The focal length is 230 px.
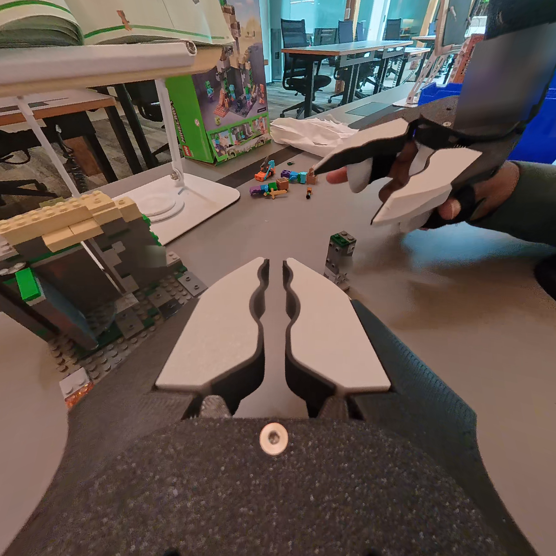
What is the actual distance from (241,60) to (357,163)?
0.38 metres

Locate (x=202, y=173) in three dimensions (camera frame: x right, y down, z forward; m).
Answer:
(-0.142, -0.197, 0.440)

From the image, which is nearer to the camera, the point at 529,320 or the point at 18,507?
the point at 18,507

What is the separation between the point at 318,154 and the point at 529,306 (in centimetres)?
41.4

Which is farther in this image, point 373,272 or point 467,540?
point 373,272

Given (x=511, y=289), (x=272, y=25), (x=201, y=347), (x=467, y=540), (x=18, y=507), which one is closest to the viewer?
(x=467, y=540)

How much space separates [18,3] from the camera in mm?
153

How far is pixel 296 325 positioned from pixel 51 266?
0.649 feet

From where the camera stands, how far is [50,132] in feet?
3.64

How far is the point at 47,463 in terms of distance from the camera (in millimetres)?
143

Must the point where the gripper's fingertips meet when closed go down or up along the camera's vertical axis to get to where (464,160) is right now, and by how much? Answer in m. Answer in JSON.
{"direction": "up", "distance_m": 0.076}

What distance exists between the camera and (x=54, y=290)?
0.17 meters

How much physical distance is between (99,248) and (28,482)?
0.15 metres

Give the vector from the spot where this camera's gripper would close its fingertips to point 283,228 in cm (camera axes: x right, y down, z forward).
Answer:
(0.8, -5.8, 17.2)

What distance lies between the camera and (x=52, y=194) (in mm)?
1711

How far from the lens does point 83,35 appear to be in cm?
20.5

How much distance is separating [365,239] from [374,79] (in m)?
5.80

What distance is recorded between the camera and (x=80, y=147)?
76.26 inches

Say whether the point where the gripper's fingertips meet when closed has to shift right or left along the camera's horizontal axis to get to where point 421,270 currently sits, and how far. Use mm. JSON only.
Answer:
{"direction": "right", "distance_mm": 159}

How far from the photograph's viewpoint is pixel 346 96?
3519 mm

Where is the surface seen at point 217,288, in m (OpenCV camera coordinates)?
(-0.026, 0.005, 0.100)

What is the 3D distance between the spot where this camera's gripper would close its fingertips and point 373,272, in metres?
0.15

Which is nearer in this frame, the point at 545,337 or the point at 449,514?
the point at 449,514

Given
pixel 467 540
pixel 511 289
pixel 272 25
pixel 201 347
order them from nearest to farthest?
pixel 467 540
pixel 201 347
pixel 511 289
pixel 272 25

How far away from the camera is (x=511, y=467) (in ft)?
0.46

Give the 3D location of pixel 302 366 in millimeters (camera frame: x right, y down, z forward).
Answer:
(7, 26, 69)

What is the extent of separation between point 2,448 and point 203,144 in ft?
1.53
